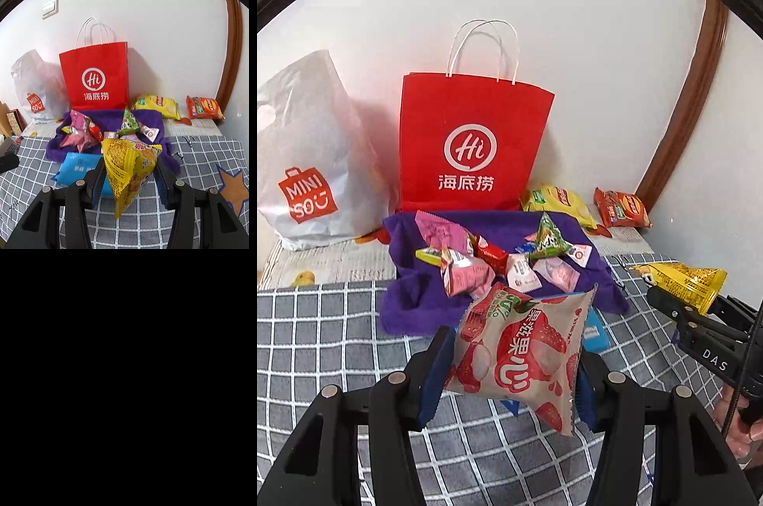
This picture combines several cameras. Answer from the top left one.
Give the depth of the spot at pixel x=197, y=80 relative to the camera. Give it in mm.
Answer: Close to 441 mm.
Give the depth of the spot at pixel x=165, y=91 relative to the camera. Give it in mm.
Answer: Close to 493 mm.
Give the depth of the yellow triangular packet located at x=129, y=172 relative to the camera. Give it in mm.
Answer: Close to 69 mm.
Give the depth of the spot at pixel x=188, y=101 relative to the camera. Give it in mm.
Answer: Close to 470 mm.
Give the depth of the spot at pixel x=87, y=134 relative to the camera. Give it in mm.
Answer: Close to 317 mm.
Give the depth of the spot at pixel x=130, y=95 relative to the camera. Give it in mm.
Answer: Close to 519 mm.
